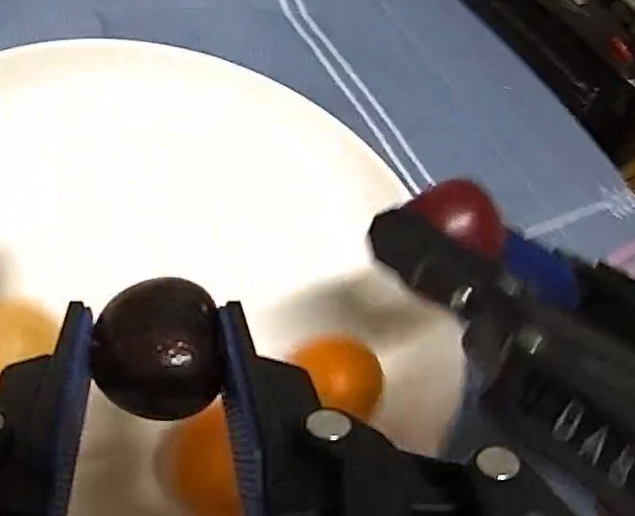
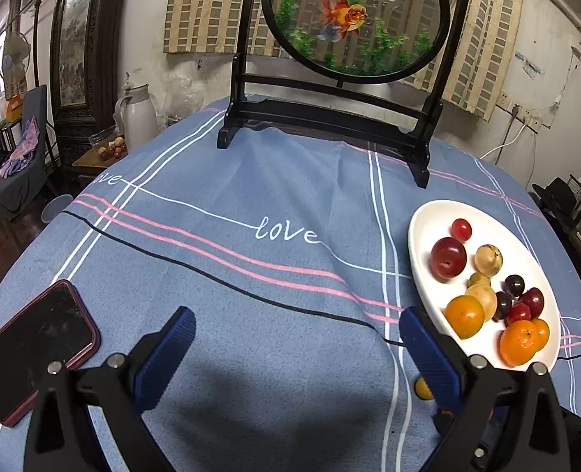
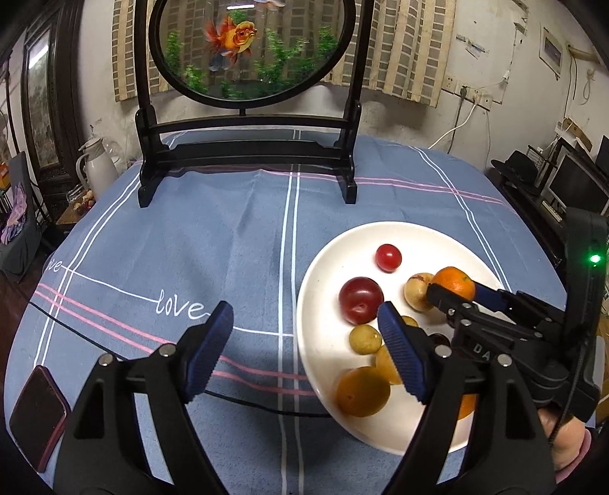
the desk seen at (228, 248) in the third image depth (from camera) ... 25.6 cm.
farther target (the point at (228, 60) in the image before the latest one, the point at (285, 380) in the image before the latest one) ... The point at (228, 60) in the image before the latest one.
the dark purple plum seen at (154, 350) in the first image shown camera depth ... 10.6 cm.
